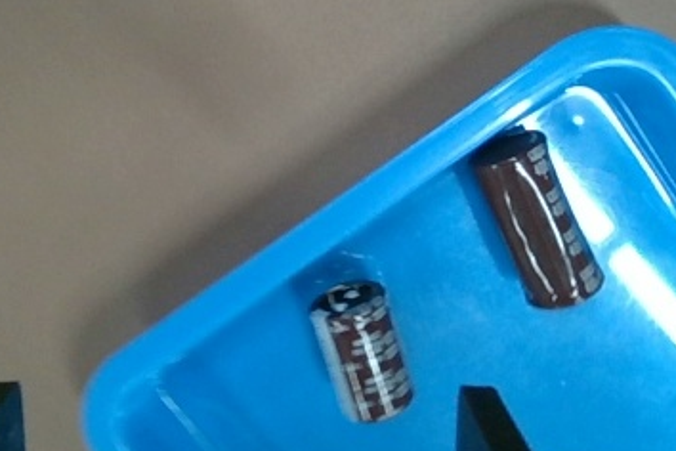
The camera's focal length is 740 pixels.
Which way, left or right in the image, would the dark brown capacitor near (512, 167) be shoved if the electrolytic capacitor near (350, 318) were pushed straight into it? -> Right
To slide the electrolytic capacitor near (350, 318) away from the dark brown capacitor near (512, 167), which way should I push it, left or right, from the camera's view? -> Left
